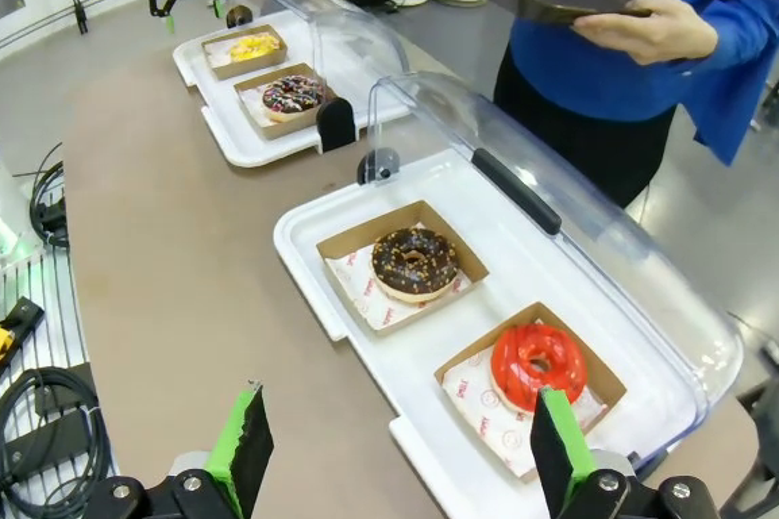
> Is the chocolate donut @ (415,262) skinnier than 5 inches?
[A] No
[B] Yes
B
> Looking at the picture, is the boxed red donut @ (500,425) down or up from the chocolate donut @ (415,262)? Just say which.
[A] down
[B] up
A
